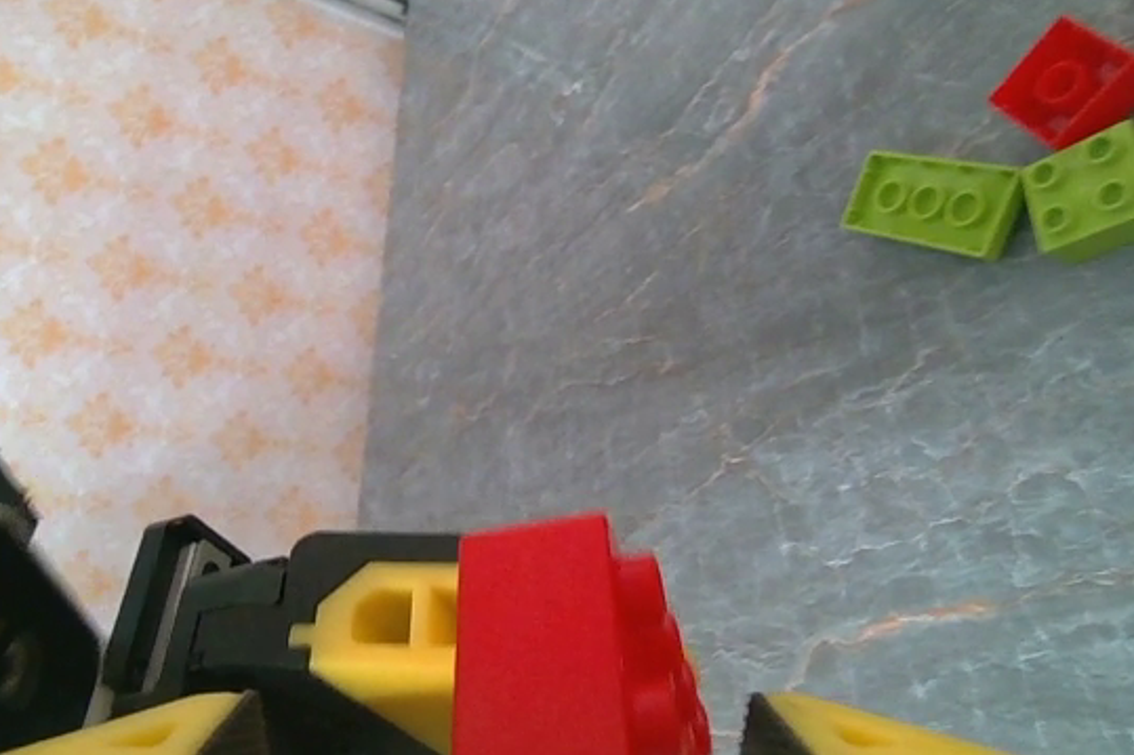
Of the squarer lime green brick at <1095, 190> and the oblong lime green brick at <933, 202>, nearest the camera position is the squarer lime green brick.
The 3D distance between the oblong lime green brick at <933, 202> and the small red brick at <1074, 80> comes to 57 millimeters.
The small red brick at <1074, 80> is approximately 35 millimeters in width.
